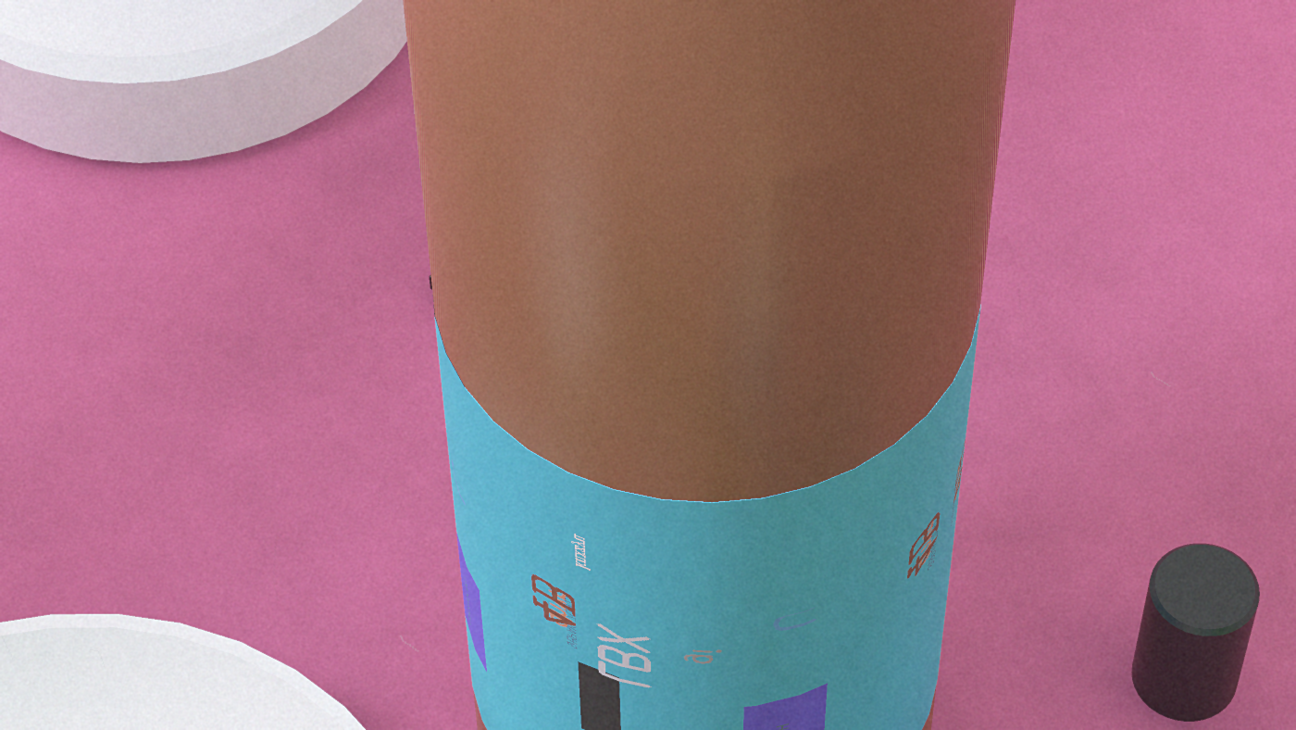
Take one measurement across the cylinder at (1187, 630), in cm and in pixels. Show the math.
True size ≈ 2.1 cm
Edges: (1141, 621), (1247, 643)
Size in the image = √((1247 − 1141)² + (643 − 621)²) = 108 px
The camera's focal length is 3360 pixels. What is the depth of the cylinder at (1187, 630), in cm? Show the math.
Distance from the camera = focal length × true size / size in the image = 3360 × 2.1 / 108 = 65.3 cm
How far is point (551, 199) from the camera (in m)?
0.462
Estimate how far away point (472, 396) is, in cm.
52.4
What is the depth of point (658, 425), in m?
0.497
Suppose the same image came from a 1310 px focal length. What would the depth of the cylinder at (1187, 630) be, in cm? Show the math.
Distance from the camera = focal length × true size / size in the image = 1310 × 2.1 / 108 = 25.5 cm
